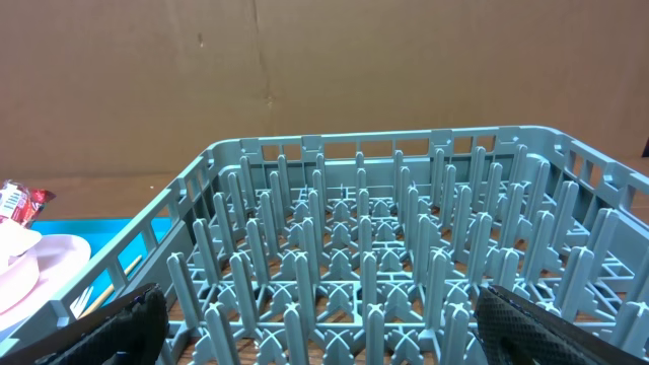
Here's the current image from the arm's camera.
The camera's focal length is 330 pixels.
The lateral shift required before the jaws line up with the pink plate seen at [62, 248] is 12.7 inches to the left.
The range from the camera to the pink plate seen at [62, 248] is 15.9 inches.
The TCP must translate sideways to align with the red wrapper, by 13.5 inches to the left.
